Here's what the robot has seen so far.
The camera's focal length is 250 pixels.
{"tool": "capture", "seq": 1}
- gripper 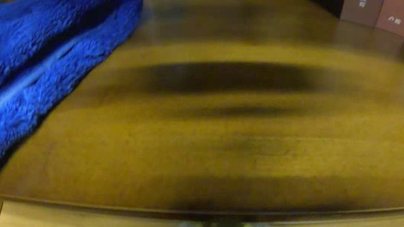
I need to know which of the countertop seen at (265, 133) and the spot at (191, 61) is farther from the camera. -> spot at (191, 61)
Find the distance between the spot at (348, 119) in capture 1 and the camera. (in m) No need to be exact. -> 0.09
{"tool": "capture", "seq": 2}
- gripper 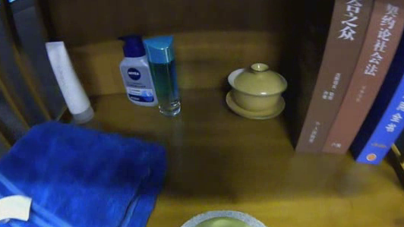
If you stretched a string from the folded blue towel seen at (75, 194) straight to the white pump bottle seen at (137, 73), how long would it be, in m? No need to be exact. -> 0.21
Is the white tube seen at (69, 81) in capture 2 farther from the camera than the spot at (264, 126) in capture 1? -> yes
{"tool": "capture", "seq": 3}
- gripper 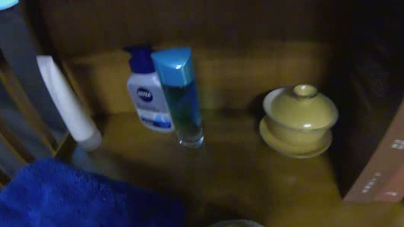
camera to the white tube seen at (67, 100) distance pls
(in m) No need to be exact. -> 0.27
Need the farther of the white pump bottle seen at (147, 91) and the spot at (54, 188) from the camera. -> white pump bottle seen at (147, 91)
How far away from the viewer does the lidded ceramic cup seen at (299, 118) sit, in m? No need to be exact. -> 0.23
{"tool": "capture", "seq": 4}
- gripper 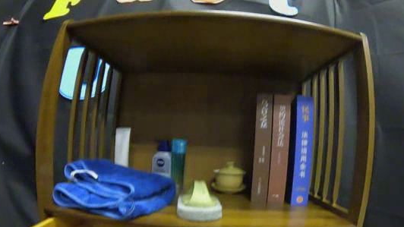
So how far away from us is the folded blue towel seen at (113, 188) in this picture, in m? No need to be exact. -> 0.36
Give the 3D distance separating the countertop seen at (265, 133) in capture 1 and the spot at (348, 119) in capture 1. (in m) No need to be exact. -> 0.04
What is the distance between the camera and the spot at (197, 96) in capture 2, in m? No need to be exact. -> 0.41
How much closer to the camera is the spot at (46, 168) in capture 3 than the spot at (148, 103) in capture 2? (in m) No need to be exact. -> 0.19
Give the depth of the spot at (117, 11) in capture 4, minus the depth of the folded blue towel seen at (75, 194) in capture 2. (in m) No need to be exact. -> 0.98
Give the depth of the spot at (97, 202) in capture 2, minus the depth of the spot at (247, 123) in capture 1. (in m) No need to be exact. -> 0.10
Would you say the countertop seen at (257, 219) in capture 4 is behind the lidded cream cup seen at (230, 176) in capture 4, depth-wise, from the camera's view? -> no
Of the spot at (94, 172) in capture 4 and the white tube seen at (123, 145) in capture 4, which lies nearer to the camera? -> spot at (94, 172) in capture 4
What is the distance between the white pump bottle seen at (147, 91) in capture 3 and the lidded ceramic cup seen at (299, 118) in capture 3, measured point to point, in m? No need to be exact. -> 0.16
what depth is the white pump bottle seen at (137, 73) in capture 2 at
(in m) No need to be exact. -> 0.35
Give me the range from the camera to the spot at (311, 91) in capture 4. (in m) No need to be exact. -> 0.59
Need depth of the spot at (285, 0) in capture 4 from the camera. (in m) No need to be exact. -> 1.24
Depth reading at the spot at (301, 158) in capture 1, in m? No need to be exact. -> 0.08
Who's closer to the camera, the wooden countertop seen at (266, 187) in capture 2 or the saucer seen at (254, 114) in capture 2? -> wooden countertop
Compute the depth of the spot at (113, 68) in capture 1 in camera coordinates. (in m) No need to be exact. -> 0.13
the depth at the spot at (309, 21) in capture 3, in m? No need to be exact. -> 0.24
